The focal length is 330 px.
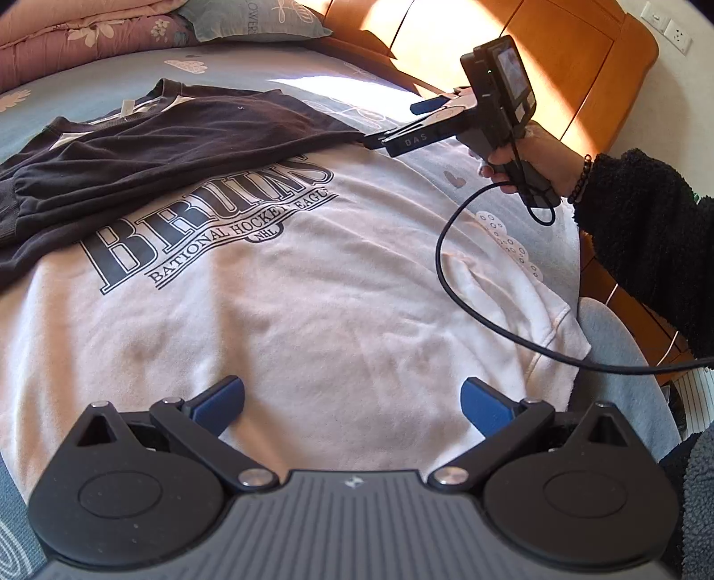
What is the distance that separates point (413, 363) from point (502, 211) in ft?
1.038

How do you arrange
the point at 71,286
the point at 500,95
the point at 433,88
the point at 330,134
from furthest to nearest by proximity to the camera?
the point at 433,88 → the point at 330,134 → the point at 500,95 → the point at 71,286

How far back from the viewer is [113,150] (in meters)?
0.221

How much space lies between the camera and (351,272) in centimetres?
22.7

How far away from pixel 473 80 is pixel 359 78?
586mm

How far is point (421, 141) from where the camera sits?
27.9 cm

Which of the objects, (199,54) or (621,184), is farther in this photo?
(199,54)

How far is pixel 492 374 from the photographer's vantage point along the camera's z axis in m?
0.202

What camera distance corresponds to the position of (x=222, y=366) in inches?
5.67

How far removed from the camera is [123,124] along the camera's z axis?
0.247 meters

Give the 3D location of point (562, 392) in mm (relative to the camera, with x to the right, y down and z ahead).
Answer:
(167, 73, 221)

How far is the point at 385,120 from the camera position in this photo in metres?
0.501

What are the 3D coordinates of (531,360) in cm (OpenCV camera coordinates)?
(13.8, 4.6, 23.0)

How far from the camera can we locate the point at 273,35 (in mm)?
662

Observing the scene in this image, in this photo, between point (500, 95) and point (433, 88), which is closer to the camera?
point (500, 95)

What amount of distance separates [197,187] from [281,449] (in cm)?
20.0

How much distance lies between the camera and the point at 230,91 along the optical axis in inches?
14.87

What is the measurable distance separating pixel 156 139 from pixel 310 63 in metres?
0.617

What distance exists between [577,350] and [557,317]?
0.038 meters

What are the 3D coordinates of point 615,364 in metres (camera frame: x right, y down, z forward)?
(0.292, 0.070, 0.282)

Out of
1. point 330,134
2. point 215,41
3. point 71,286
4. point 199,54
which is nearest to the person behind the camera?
point 71,286

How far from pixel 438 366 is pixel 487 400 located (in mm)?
80

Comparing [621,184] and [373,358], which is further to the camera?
[621,184]
